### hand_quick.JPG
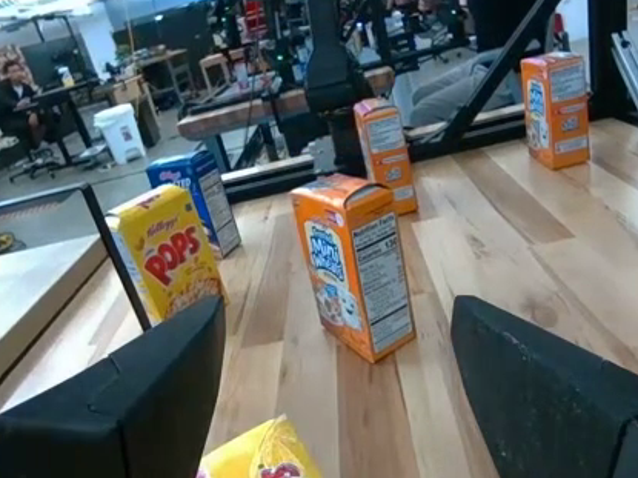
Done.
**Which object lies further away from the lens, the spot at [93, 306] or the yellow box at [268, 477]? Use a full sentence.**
Between the yellow box at [268, 477] and the spot at [93, 306], the one that lies farther from the camera is the spot at [93, 306].

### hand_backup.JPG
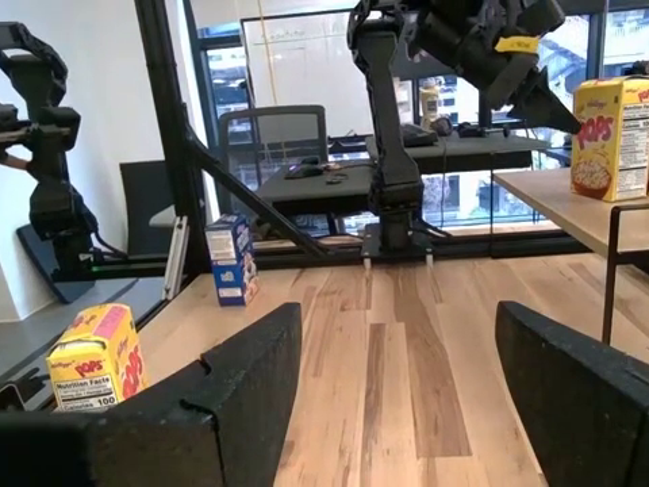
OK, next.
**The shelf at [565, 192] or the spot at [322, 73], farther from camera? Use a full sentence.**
For the shelf at [565, 192] versus the spot at [322, 73], the deeper object is the spot at [322, 73].

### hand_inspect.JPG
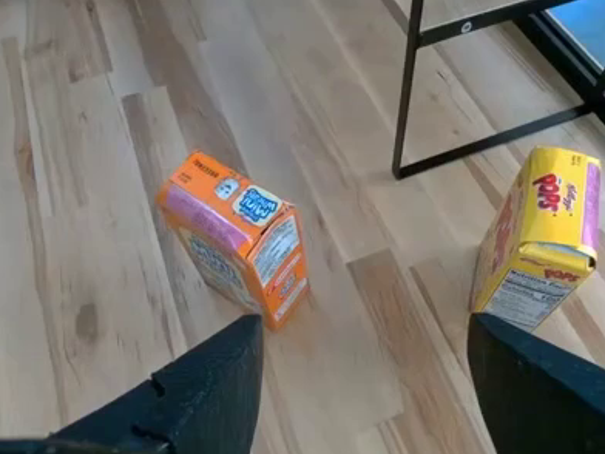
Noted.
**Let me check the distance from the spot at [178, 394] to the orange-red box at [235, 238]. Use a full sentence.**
Between the spot at [178, 394] and the orange-red box at [235, 238], the distance is 20.0 centimeters.

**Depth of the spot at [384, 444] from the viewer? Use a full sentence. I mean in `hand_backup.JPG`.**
The spot at [384, 444] is at a depth of 36.1 centimeters.

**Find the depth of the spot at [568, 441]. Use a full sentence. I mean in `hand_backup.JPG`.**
The distance from the camera to the spot at [568, 441] is 7.1 centimeters.

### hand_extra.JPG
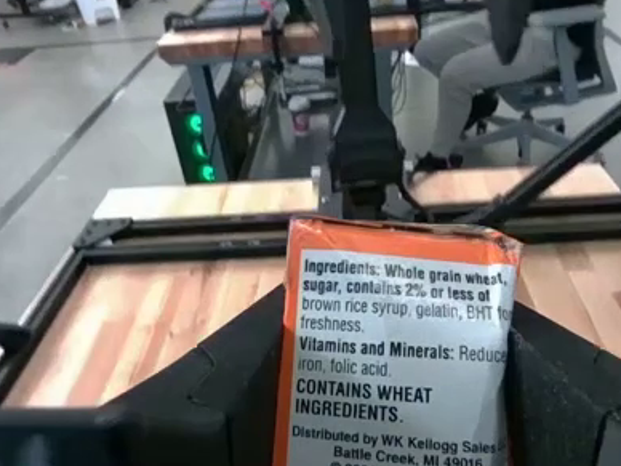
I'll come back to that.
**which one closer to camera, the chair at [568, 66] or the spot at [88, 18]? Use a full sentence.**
Depth-wise, of the chair at [568, 66] and the spot at [88, 18], the nearer is the chair at [568, 66].

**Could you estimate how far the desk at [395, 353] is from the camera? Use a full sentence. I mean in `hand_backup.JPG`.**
Looking through the camera, the desk at [395, 353] is about 49.0 centimeters away.

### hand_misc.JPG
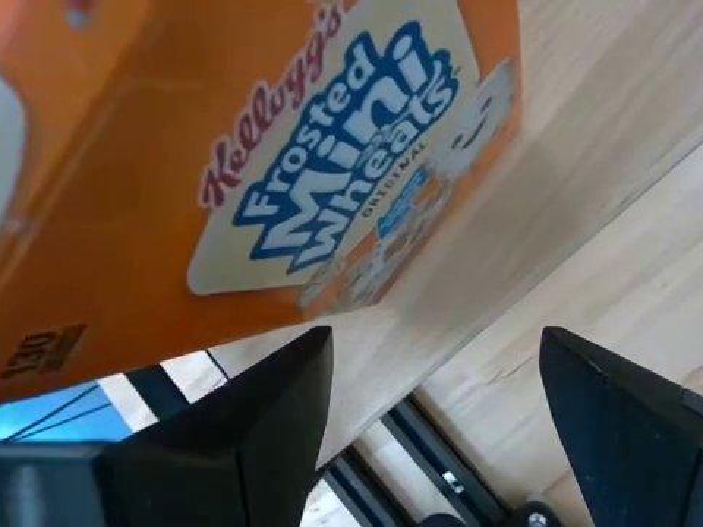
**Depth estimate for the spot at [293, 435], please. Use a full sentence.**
From the lens, the spot at [293, 435] is about 8.0 centimeters away.

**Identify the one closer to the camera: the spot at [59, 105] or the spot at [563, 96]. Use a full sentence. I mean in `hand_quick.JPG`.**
Of the spot at [563, 96] and the spot at [59, 105], the one nearer the lens is the spot at [563, 96].

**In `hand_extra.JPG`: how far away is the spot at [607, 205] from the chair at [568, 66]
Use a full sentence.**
Measured in 3D, the distance from the chair at [568, 66] to the spot at [607, 205] is 162.8 centimeters.

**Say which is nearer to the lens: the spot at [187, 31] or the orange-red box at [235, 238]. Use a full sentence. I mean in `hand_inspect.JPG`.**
Comparing how far the spot at [187, 31] and the orange-red box at [235, 238] are from the camera, the nearer is the orange-red box at [235, 238].

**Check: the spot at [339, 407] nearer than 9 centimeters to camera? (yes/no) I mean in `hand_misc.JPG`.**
No.

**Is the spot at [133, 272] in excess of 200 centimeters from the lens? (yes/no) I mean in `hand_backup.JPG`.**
No.

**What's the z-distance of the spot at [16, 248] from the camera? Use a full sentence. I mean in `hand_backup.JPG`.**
From where the picture was taken, the spot at [16, 248] is about 295.5 centimeters away.

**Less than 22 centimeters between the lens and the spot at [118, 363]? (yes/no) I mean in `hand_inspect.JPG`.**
No.

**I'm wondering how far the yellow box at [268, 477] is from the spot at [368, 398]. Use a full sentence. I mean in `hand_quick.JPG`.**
The distance separating the spot at [368, 398] and the yellow box at [268, 477] is roughly 20.6 centimeters.

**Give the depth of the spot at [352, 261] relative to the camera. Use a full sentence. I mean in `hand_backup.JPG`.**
The z-distance from the camera to the spot at [352, 261] is 79.0 centimeters.

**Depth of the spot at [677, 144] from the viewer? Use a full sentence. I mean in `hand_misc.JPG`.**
The camera is separated from the spot at [677, 144] by 12.2 centimeters.

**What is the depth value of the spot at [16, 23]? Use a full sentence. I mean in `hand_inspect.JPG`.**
The camera is separated from the spot at [16, 23] by 56.9 centimeters.

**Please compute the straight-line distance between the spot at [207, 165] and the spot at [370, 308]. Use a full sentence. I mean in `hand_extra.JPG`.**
Measured point to point, the spot at [207, 165] and the spot at [370, 308] are 227.6 centimeters apart.

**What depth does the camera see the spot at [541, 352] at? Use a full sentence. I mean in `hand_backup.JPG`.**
From where the picture was taken, the spot at [541, 352] is about 7.9 centimeters away.

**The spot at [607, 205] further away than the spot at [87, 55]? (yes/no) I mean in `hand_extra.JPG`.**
No.

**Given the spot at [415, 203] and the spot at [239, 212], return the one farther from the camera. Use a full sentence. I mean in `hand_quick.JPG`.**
Given the spot at [415, 203] and the spot at [239, 212], the farther one from the lens is the spot at [239, 212].

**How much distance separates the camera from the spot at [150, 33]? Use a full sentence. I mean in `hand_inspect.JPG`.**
The image puts the spot at [150, 33] at a depth of 55.1 centimeters.

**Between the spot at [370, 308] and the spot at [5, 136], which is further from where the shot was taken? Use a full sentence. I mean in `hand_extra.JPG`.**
Of the spot at [5, 136] and the spot at [370, 308], the one farther from the camera is the spot at [5, 136].

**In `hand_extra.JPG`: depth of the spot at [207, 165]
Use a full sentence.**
Seen from the camera, the spot at [207, 165] lies at a depth of 229.0 centimeters.

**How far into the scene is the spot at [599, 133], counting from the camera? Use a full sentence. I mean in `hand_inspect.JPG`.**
Relative to the camera, the spot at [599, 133] sits at a depth of 44.5 centimeters.

